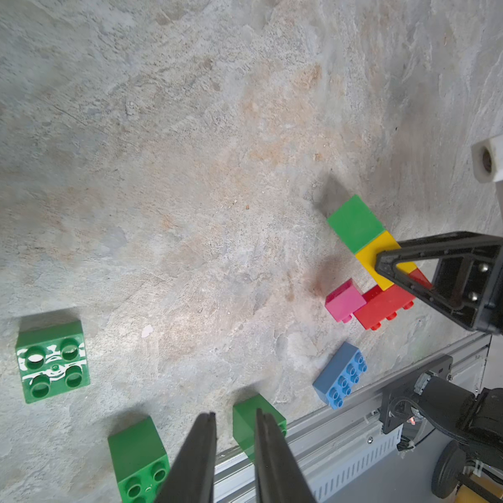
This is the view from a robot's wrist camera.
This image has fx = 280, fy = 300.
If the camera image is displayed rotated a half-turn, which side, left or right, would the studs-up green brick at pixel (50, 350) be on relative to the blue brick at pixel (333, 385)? right
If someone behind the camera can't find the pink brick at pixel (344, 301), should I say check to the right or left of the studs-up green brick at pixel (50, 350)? right
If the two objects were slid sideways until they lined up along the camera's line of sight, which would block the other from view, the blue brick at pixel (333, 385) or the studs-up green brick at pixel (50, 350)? the studs-up green brick
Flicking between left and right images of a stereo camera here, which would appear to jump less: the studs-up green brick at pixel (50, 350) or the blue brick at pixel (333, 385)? the blue brick
